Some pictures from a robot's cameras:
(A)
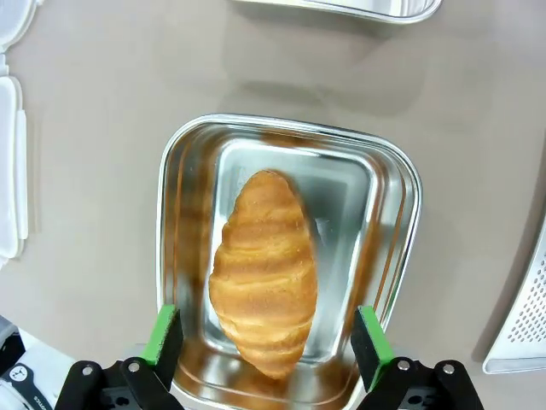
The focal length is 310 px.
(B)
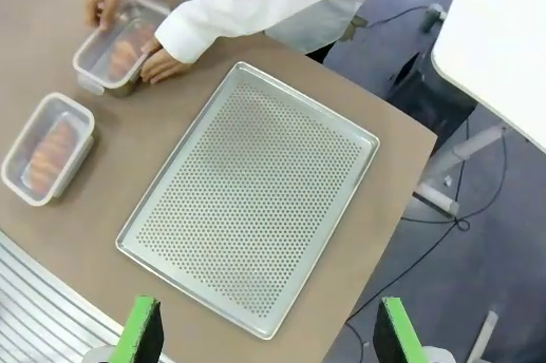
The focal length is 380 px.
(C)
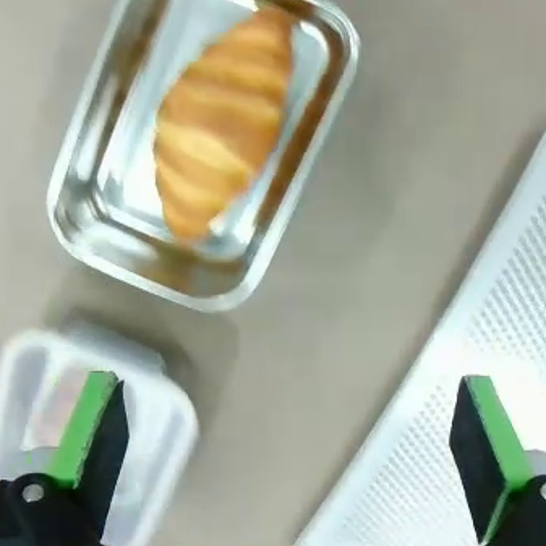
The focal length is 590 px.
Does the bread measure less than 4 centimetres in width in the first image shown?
No
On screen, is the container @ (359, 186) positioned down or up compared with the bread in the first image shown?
up
